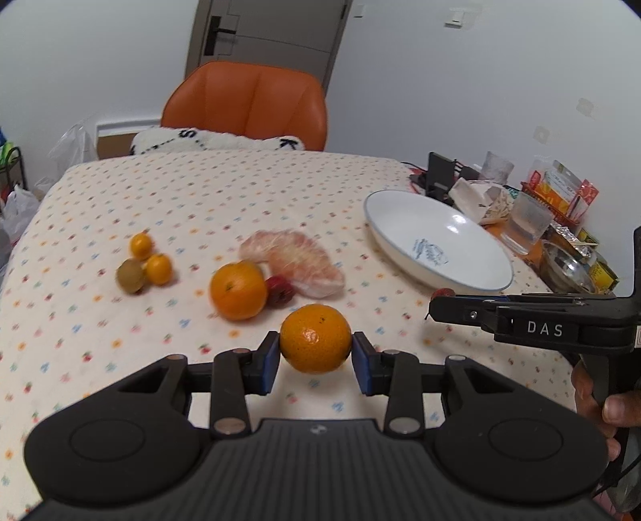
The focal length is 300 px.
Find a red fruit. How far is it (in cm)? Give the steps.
Pixel: (281, 291)
Opposite edges: (279, 276), (281, 306)
Size in the image = sqrt((281 - 279)^2 + (306 - 276)^2) = 30 px
Real size: about 2.4 cm
Distance from the camera = focal length * real size / size in the image = 300 * 2.4 / 30 = 24.0 cm
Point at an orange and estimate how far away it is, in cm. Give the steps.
Pixel: (315, 333)
Opposite edges: (280, 338), (351, 338)
Size in the image = 351 - 280 = 71 px
Real size: about 3.6 cm
Distance from the camera = focal length * real size / size in the image = 300 * 3.6 / 71 = 15.2 cm
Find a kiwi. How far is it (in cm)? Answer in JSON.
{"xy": [130, 275], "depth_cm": 20.1}
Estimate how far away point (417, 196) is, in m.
0.42
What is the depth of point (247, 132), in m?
0.81
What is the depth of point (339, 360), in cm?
14.5
